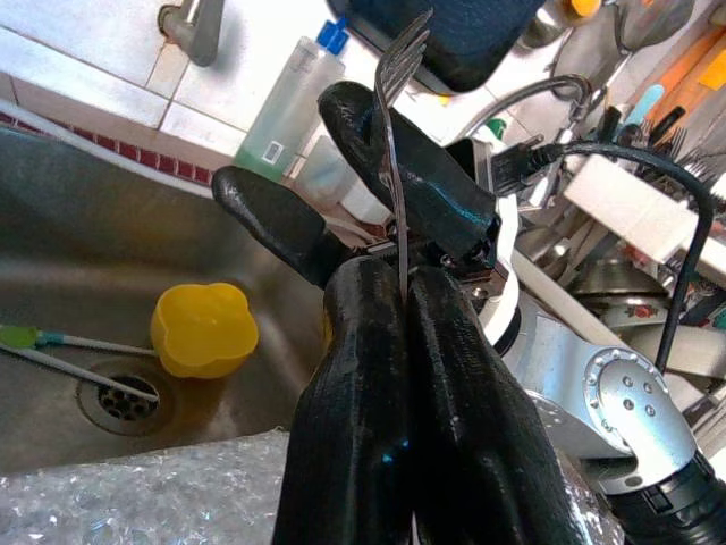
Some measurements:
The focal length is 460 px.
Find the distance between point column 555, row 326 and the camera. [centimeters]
23.7

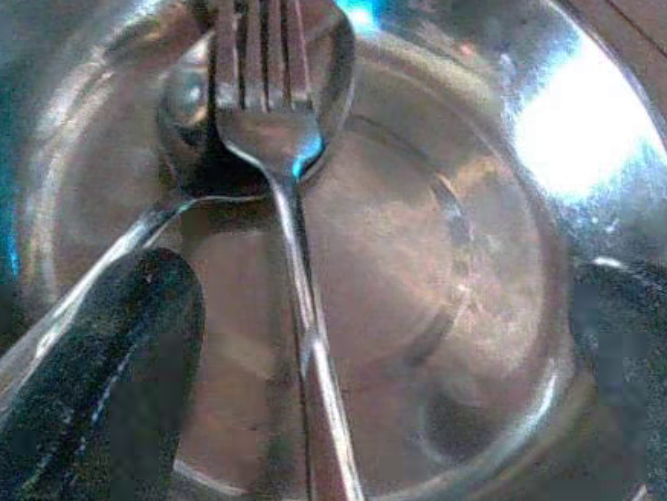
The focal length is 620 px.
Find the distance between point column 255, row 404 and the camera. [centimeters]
12.7

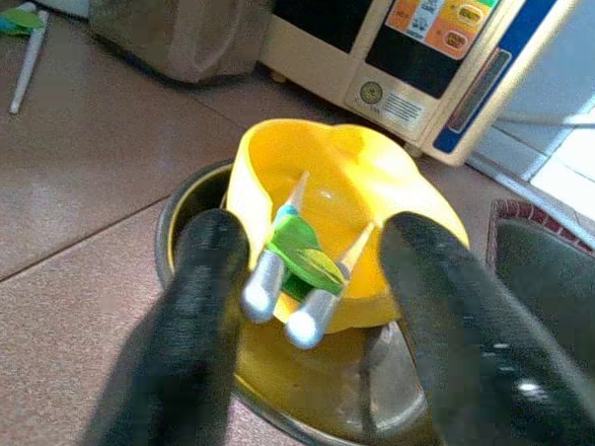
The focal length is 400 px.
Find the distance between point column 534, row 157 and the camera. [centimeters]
46.0

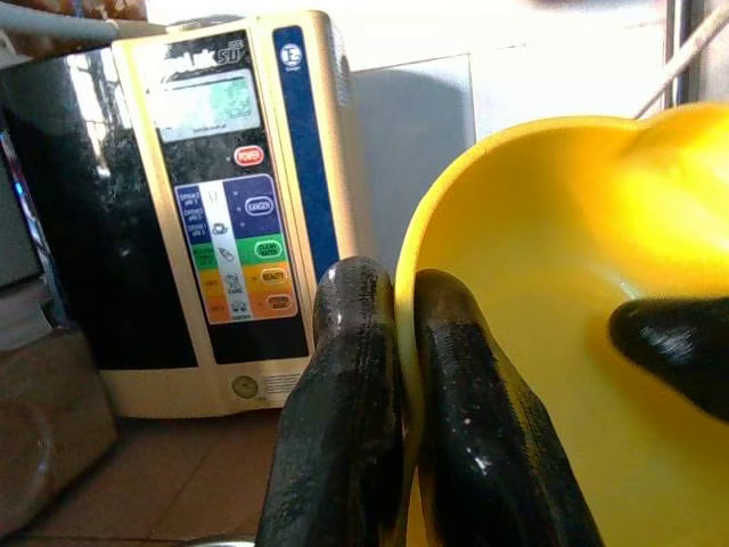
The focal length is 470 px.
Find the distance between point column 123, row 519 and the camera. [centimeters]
28.7

